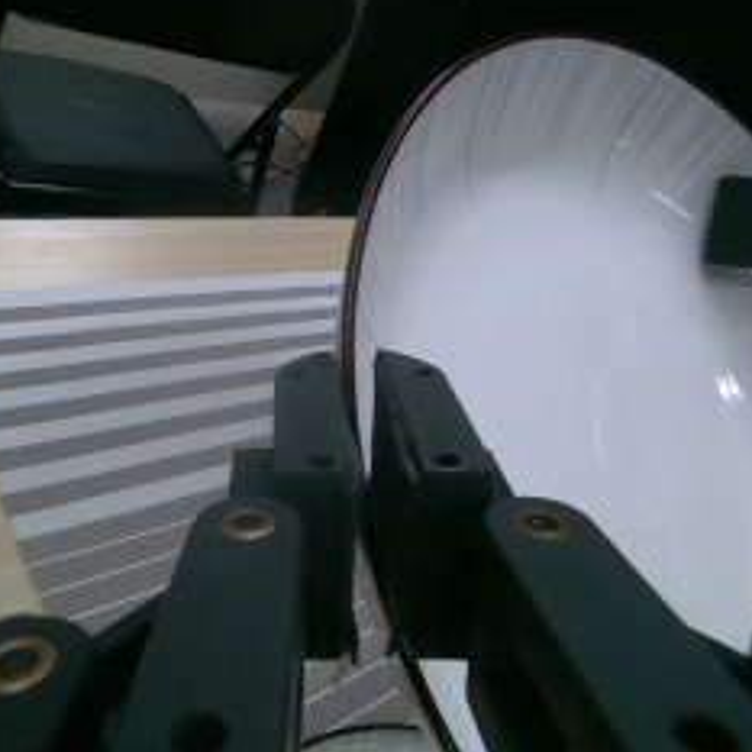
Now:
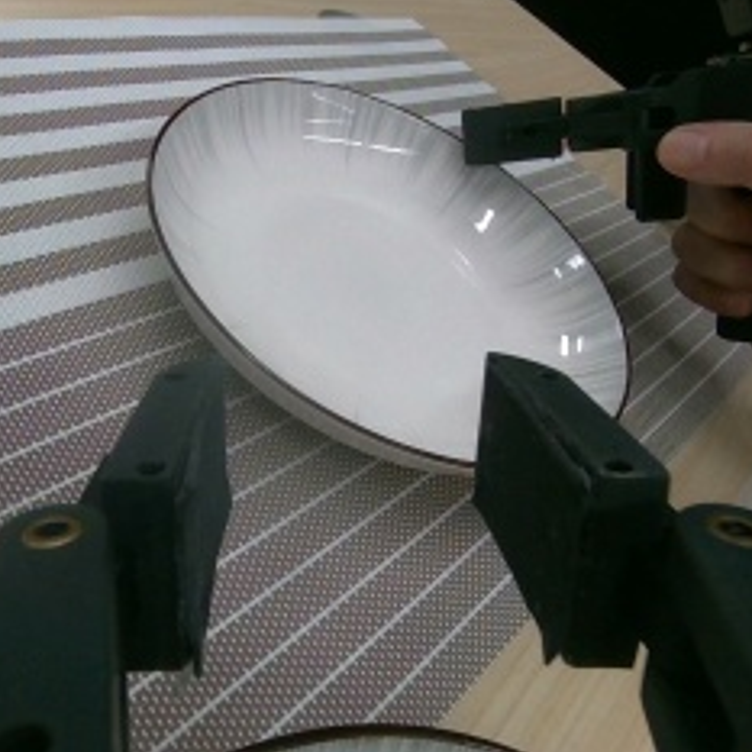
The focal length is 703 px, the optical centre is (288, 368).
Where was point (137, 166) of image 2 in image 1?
hidden
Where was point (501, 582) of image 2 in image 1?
hidden
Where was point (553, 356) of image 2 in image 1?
hidden
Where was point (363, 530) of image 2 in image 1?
hidden
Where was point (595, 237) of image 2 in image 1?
hidden
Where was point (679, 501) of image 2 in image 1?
hidden
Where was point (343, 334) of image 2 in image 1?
hidden
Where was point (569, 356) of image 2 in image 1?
hidden
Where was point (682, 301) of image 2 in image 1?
hidden
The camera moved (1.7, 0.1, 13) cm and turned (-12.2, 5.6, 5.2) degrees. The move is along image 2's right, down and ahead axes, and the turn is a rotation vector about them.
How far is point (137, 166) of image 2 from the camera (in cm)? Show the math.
Same point in image 1: hidden, so can't triangulate
Estimated depth ≈ 26.4 cm
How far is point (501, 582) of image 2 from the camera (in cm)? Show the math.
Same point in image 1: hidden, so can't triangulate
Estimated depth ≈ 20.9 cm
